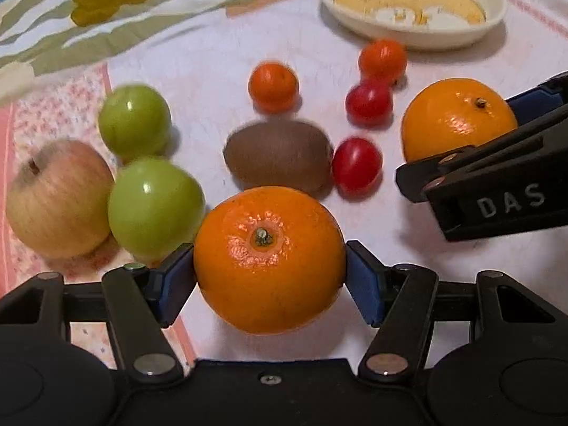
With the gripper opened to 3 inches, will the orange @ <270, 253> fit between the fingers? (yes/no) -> yes
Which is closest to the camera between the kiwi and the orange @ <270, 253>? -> the orange
